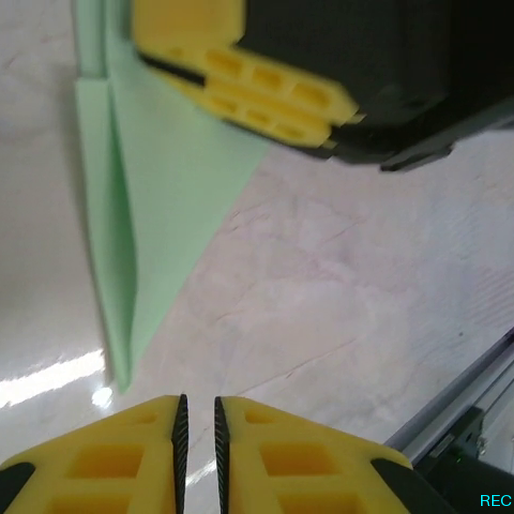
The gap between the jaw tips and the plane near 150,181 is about 8 cm.
